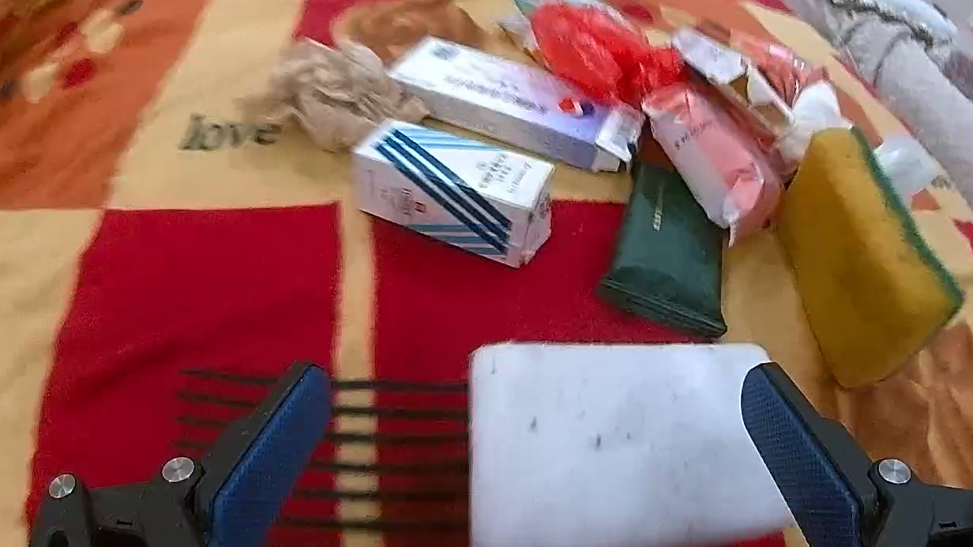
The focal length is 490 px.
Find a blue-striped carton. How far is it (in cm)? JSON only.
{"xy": [449, 193], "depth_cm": 16.7}
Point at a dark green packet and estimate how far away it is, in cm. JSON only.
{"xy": [666, 256], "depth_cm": 18.3}
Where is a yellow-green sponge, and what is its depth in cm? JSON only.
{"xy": [861, 256], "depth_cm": 15.0}
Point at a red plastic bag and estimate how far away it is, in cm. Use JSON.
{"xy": [591, 47], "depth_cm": 21.6}
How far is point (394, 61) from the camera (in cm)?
26.3
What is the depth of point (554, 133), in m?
0.214
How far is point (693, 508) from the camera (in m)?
0.100
